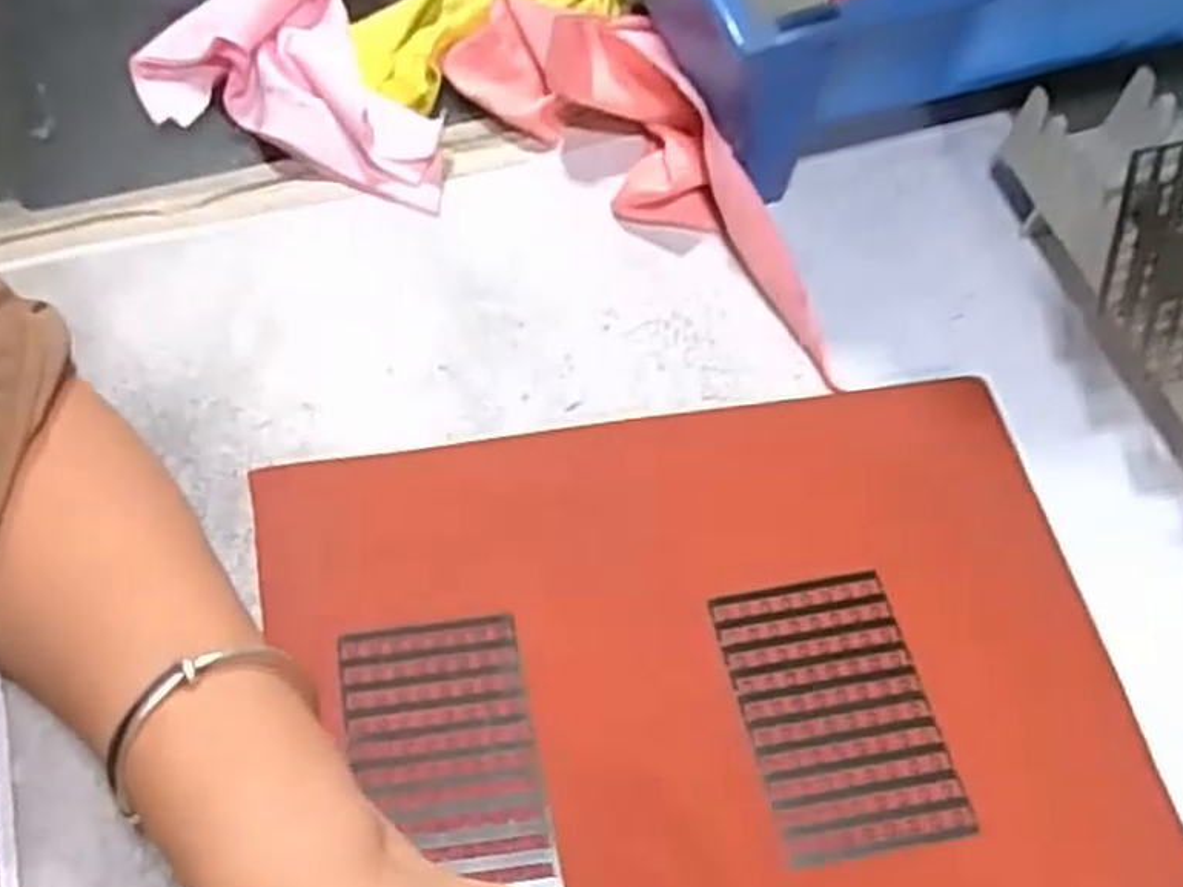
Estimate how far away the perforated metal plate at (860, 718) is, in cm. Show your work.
Opposite edges: (795, 583), (886, 854)
Real span ~ 8.6 cm
Apparent span = sqrt((886 - 795)**2 + (854 - 583)**2) = 286 px
Focal length ~ 1110 px
Distance from the camera = focal length * real span / apparent span = 1110 * 8.6 / 286 = 33.4 cm
